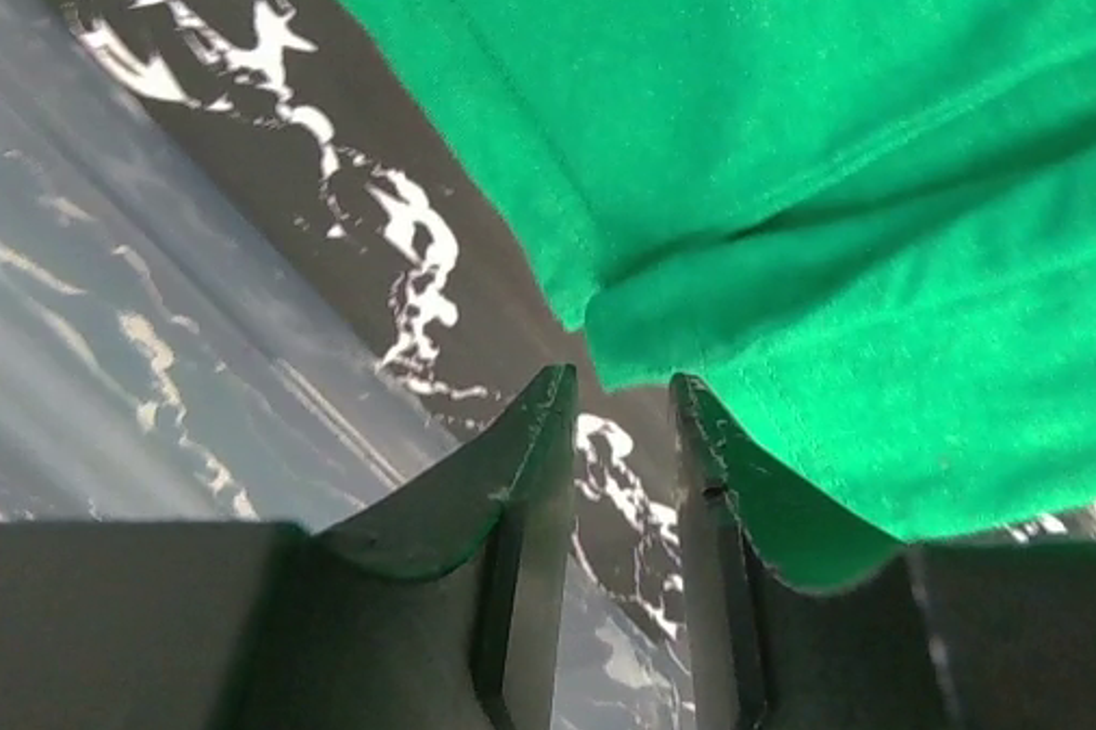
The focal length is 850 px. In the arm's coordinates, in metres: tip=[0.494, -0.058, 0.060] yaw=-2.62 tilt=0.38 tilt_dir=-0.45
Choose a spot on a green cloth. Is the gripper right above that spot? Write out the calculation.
Green cloth: at (878, 85)
Where the gripper would land: (649, 317)
Gap right in the picture: about 0.038 m
Gap up in the picture: about 0.045 m
Picture right, in the arm's axes = (cos(yaw), sin(yaw)) = (cos(-2.62), sin(-2.62)) = (-0.867, -0.498)
Picture up, in the arm's axes = (-sin(yaw), cos(yaw)) = (0.498, -0.867)
Move = gap right * picture right + gap up * picture up = 0.038 * (-0.867, -0.498) + 0.045 * (0.498, -0.867) = (-0.011, -0.058) m
Target = tip + move = (0.494, -0.058) + (-0.011, -0.058) = (0.483, -0.116) m
Distance to move = sqrt((-0.011)^2 + (-0.058)^2) = 0.059 m
Lined up (within 0.02 m)? 0.059 >= 0.02, so no
